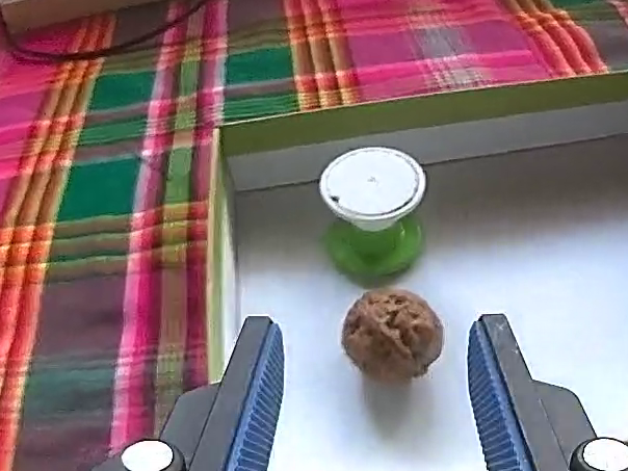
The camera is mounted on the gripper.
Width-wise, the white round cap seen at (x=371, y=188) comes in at 34 millimeters.
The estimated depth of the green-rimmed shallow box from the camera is 239 millimeters.
